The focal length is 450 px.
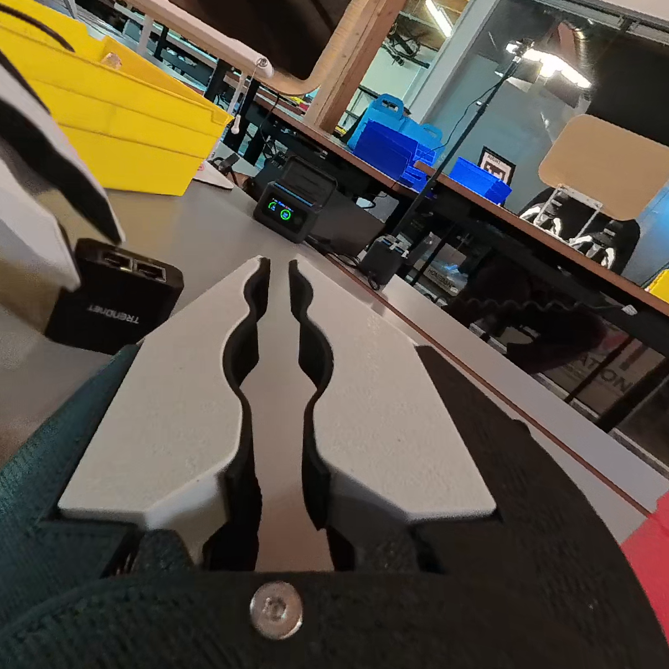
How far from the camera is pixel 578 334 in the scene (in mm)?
2041

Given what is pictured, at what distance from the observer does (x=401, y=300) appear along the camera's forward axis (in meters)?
0.615

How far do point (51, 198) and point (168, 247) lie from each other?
0.094m

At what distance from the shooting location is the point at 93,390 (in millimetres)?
81

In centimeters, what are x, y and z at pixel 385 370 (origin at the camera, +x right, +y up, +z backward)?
(0.9, -0.7, -9.2)

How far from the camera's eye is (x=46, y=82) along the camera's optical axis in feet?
0.866

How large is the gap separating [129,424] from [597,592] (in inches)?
2.79

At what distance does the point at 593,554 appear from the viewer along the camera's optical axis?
0.066 meters

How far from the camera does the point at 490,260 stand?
5.898 feet

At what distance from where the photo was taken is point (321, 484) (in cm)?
7.4

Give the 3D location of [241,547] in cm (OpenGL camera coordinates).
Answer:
(-3.8, -8.3, -18.0)

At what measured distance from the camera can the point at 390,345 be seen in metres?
0.099

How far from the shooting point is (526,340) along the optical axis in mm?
2068

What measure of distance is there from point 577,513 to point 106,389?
0.080 metres

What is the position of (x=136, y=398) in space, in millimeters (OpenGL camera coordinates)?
(-37, -12, -80)

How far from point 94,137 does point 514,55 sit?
1.682 meters
